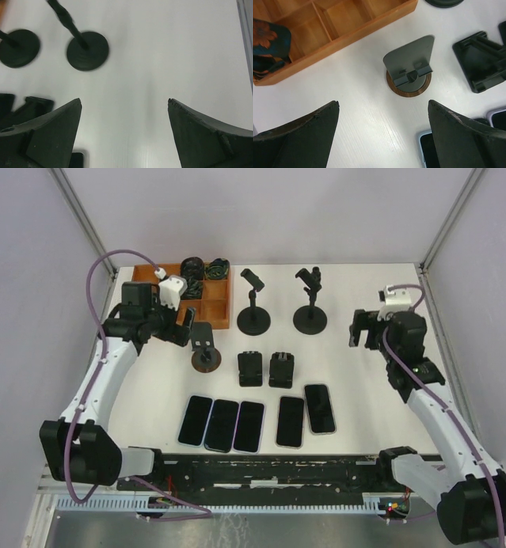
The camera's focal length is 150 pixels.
fingertip-to-dark cloth near (x=254, y=46) lateral offset	19.2 centimeters to the left
estimated depth of the dark cloth near (x=254, y=46)	22.5 centimeters
